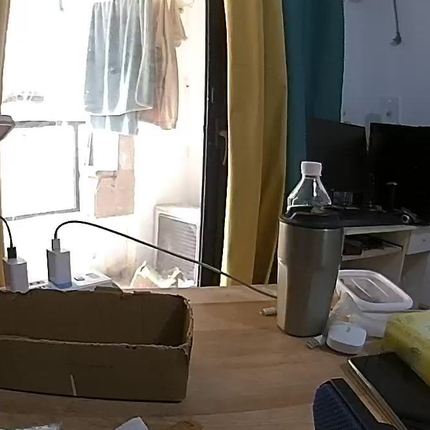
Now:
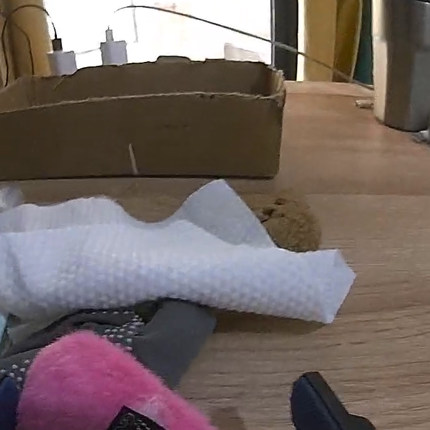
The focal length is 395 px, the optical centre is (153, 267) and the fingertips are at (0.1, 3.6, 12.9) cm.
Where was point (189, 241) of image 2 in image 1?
out of view
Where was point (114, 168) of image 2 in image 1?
[58, 389]
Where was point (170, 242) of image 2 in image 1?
out of view
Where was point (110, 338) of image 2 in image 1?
out of view
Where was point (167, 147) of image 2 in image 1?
[99, 380]
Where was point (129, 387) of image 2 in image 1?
out of view
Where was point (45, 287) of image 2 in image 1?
out of view
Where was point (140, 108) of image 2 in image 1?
[80, 351]
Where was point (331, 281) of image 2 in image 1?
out of view
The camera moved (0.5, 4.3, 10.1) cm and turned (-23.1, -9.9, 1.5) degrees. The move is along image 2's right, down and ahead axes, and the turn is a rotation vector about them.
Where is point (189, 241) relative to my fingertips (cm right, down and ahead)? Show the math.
In image 1: out of view, so can't triangulate
Depth ≈ 19.0 cm
Right of the camera = (x - centre x) * depth / focal length = (189 - 153) * 19.0 / 395 = 1.7 cm
Down from the camera = (y - centre y) * depth / focal length = (241 - 267) * 19.0 / 395 = -1.3 cm
Offset = (right, down, depth) - fingertips = (1.7, -1.3, 19.0) - (0.1, 3.6, 12.9) = (1.6, -4.9, 6.1) cm
Between the fingers? no
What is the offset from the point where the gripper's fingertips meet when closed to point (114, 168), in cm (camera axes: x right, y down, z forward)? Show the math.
In image 1: (58, 389)
Lens distortion: too large to triangulate
Depth ≈ 30.7 cm
Right of the camera ≈ -3.1 cm
Down from the camera ≈ -7.9 cm
Offset = (right, down, depth) - fingertips = (-3.1, -7.9, 30.7) - (0.1, 3.6, 12.9) = (-3.2, -11.5, 17.8) cm
Between the fingers? no
